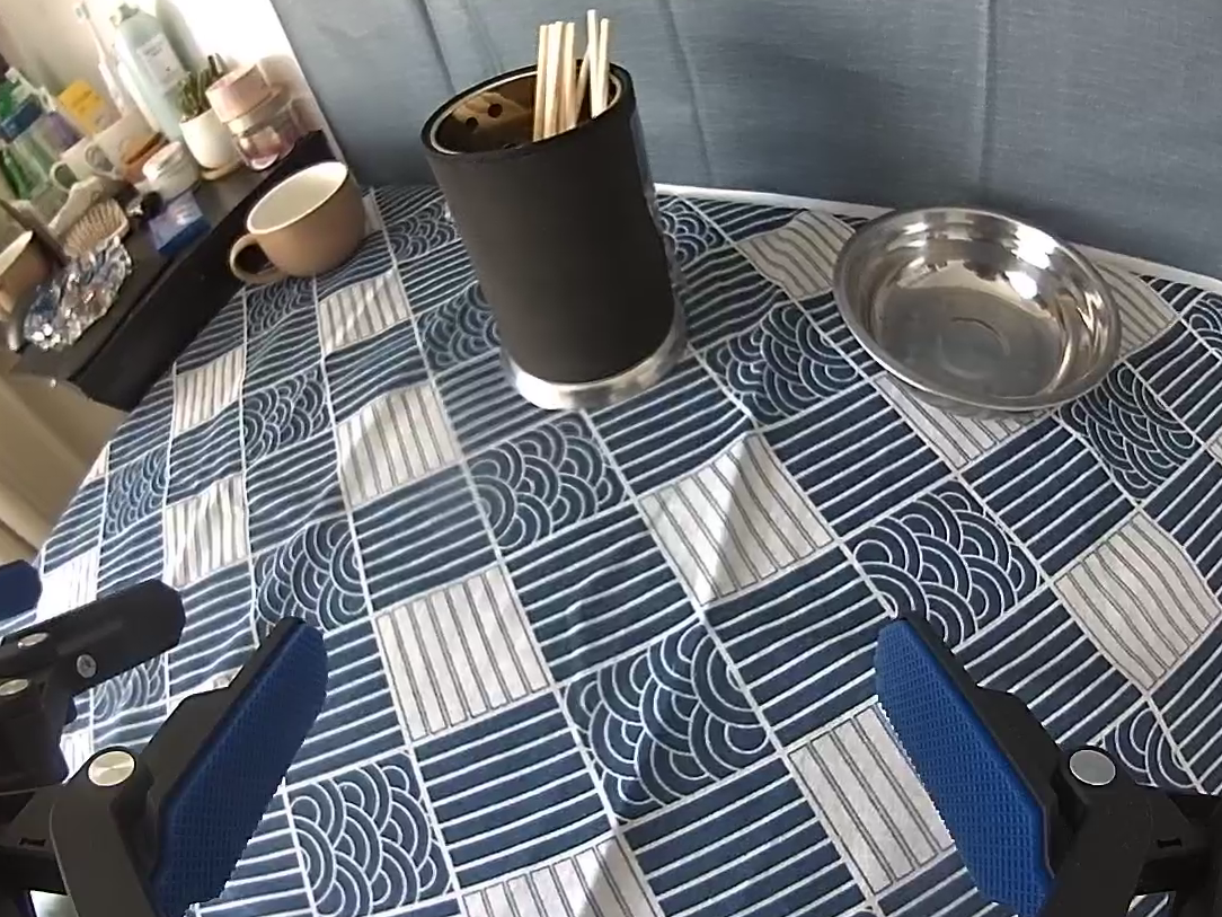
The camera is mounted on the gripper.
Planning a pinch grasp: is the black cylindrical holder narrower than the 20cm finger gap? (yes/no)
yes
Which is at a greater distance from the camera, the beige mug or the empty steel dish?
the beige mug
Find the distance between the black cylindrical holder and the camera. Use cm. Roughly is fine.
32cm
